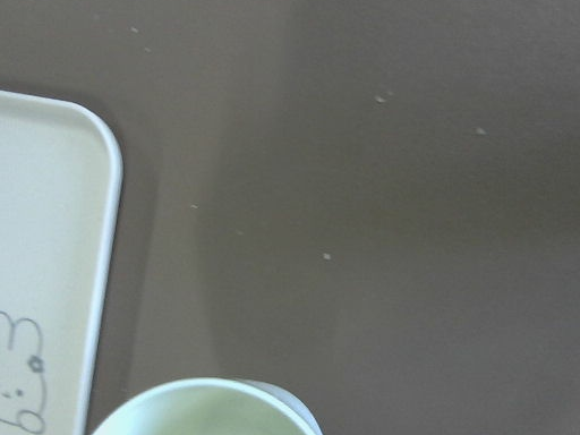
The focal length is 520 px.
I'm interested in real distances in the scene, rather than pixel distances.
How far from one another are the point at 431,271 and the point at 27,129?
8.79 inches

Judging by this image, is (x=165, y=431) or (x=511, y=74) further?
(x=511, y=74)

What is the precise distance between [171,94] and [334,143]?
88mm

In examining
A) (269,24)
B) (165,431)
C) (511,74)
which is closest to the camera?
(165,431)

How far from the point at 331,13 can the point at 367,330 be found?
14.7 centimetres

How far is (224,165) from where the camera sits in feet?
0.84

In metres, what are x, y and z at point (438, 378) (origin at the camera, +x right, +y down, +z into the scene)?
(0.066, 0.071, 0.232)

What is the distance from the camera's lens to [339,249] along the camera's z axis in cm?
24.3

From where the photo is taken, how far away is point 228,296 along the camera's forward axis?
258 millimetres

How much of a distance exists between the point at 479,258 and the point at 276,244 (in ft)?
0.30

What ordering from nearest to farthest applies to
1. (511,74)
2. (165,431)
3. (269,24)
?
1. (165,431)
2. (511,74)
3. (269,24)

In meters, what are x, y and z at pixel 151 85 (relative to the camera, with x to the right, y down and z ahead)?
(-0.071, -0.067, 0.267)

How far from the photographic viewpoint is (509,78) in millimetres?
222

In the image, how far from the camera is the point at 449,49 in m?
0.23

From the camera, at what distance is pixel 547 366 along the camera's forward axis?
220 mm

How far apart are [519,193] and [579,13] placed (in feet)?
0.25

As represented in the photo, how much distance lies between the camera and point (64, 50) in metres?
0.28

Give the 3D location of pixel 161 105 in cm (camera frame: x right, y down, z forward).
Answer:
(-6.5, -5.7, 26.6)

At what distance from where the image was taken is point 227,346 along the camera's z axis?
0.847ft

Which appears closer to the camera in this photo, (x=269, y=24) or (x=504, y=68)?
(x=504, y=68)

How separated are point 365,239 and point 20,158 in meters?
0.19

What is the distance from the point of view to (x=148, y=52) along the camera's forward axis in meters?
0.27
